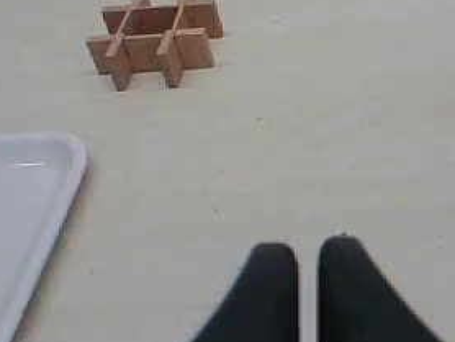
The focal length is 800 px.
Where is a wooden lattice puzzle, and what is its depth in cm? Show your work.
Location: (166, 38)
Edge pixels: (87, 44), (221, 34)
Span in pixels = sqrt((221 - 87)^2 + (44 - 34)^2) = 134 px
True span: about 8.2 cm
Distance from the camera = focal length * true span / span in pixels = 800 * 8.2 / 134 = 49.0 cm
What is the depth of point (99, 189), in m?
0.415
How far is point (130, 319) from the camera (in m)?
0.345
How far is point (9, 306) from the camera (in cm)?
36.0
